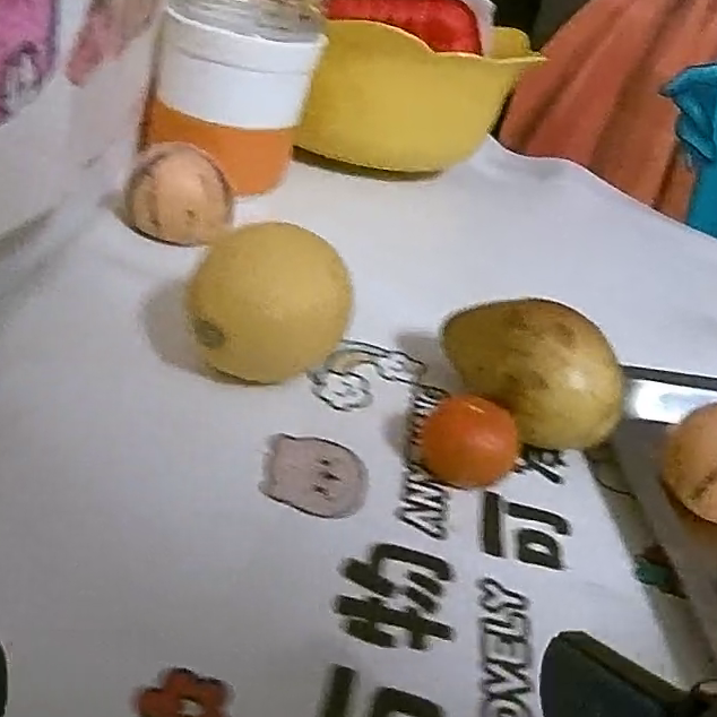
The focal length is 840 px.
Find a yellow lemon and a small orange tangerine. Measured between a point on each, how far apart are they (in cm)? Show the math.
Yellow lemon: pixel (268, 301), depth ≈ 26.6 cm
Small orange tangerine: pixel (469, 443), depth ≈ 26.0 cm
Offset across the image ≈ 7.8 cm
Depth offset = 26.6 − 26.0 = 0.6 cm
Straight-line distance = √(offset across the image² + depth offset²) = √(7.8² + 0.6²) = 7.8 cm
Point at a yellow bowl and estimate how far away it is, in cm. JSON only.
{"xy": [388, 102], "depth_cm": 44.8}
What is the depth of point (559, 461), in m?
0.30
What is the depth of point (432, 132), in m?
0.47
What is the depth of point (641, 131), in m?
0.81
